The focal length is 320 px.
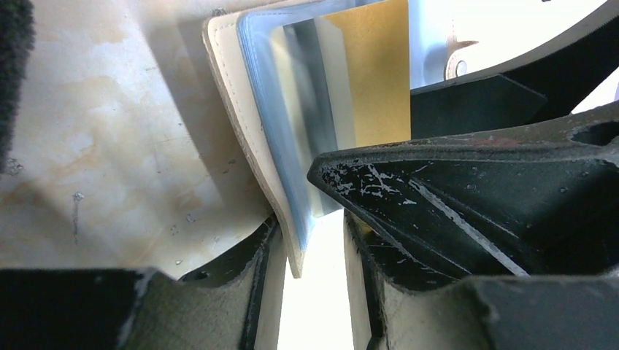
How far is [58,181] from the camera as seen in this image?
0.319 ft

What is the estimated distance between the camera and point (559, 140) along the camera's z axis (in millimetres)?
71

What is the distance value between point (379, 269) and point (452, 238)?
0.03m

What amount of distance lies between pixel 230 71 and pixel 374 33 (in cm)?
5.5

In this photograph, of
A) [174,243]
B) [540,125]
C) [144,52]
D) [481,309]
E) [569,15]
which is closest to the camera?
[481,309]

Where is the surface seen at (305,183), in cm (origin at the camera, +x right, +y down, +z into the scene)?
(-0.4, 0.4, 13.9)

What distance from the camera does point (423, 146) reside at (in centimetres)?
8.9

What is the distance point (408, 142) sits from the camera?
0.10 metres

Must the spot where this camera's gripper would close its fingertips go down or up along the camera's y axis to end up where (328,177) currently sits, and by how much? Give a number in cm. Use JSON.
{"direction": "up", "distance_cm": 1.8}

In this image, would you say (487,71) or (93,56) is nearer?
(93,56)

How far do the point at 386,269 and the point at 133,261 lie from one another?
3.73 inches

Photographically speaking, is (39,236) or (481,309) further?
(39,236)

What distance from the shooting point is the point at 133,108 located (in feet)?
0.34

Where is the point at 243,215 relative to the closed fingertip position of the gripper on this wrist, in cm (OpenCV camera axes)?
(-3.2, -0.1, -0.9)

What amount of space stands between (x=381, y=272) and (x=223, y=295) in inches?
1.59

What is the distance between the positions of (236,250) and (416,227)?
5.7 centimetres

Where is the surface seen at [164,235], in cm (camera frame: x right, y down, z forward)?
(-5.8, 2.4, 12.2)

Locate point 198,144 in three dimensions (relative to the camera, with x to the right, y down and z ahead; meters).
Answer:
(-0.044, -0.012, 0.120)

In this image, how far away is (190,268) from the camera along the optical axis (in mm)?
132

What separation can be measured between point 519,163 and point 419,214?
32 mm

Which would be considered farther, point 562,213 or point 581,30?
point 581,30

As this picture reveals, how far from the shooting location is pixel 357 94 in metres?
0.12

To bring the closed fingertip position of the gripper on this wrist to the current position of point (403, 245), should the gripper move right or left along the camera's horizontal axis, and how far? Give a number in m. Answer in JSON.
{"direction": "right", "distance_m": 0.030}

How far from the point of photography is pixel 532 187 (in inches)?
3.16

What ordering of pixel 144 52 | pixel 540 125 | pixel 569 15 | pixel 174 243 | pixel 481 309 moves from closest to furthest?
pixel 481 309
pixel 540 125
pixel 144 52
pixel 174 243
pixel 569 15

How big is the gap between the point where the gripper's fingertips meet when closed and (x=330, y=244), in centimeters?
3.7

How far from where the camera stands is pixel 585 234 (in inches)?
3.19
